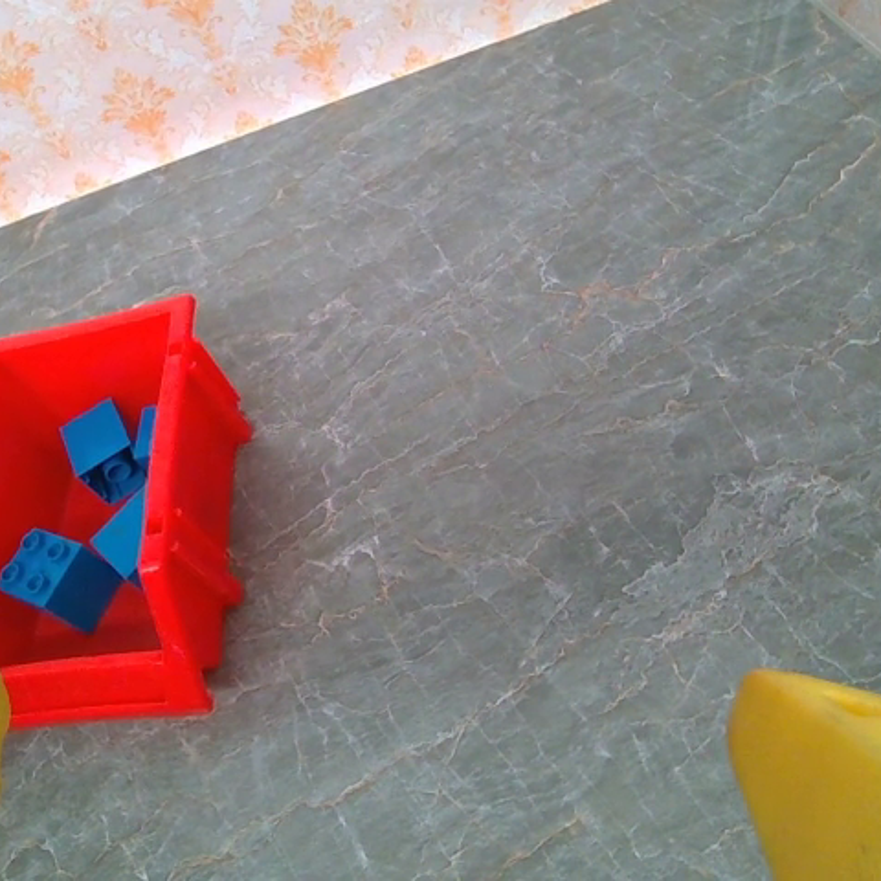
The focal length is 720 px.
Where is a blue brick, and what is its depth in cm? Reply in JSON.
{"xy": [54, 573], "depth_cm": 32.0}
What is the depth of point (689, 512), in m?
0.298
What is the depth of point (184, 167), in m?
0.546
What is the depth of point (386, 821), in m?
0.267
